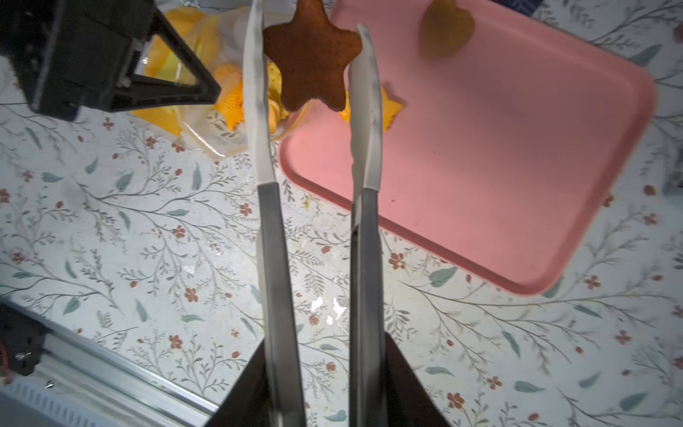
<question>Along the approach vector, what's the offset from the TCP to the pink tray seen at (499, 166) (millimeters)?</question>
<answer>173</answer>
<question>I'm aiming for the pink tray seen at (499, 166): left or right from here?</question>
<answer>right</answer>
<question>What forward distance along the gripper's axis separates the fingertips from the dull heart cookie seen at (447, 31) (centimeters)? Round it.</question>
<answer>21</answer>
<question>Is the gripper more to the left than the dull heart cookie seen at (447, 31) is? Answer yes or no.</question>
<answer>yes</answer>
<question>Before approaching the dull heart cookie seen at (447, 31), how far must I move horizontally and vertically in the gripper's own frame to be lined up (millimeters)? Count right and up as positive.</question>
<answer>[109, 128]</answer>
